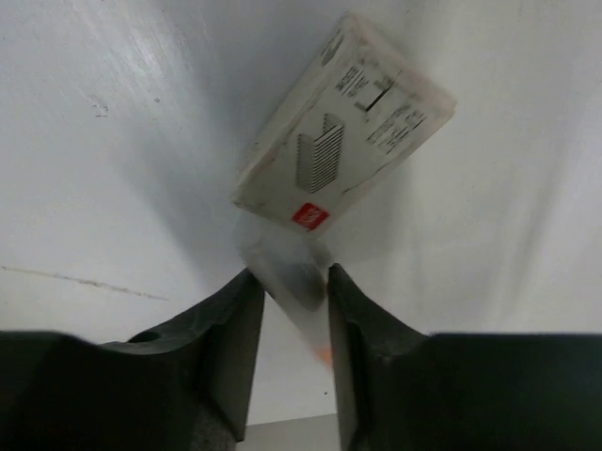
Prompt: How far from the camera would you say the point at 291,41 is?
Response: About 8.4 centimeters.

Prompt: Depth of the point at 23,386 from the viewer?
Response: Somewhere near 3.1 centimeters.

Prompt: How far away does the point at 88,18 sit from the point where this was shot?
Response: Roughly 7.8 centimeters.

Prompt: depth from camera for the point at 290,150
Response: I'd estimate 8.8 centimeters.

Prompt: What's the camera depth reading for the point at 461,31?
Response: I'd say 8.5 centimeters.

Prompt: Checking: how far is the point at 17,147 from my camera right now?
Response: Close to 10.1 centimeters.

